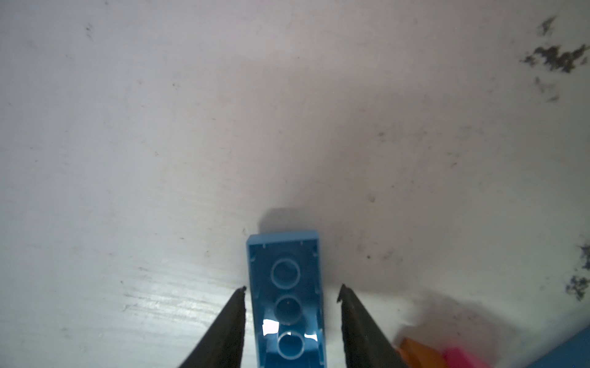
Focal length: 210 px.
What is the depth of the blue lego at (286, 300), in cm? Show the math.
Physical size ≈ 3.1 cm
Opposite edges: (252, 303), (322, 298)
Size in the image = √((322 − 252)² + (303 − 298)²) = 70 px
Distance = focal length × physical size ÷ size in the image = 210 × 3.1 ÷ 70 = 9.3 cm
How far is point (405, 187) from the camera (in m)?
0.10
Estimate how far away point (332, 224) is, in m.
0.10
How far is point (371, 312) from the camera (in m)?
0.11
